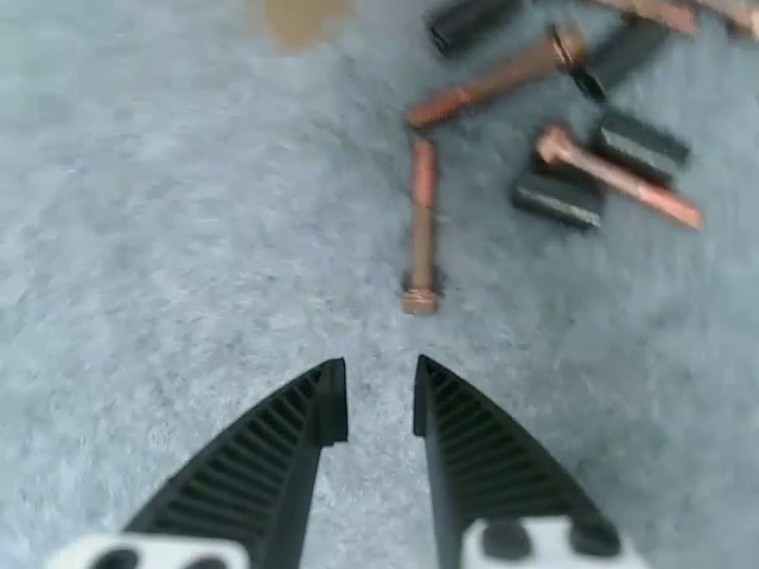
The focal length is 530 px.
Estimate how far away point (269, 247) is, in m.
0.244
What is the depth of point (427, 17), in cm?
23.1
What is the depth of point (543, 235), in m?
0.230
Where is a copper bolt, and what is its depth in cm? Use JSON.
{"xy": [557, 147], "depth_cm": 21.4}
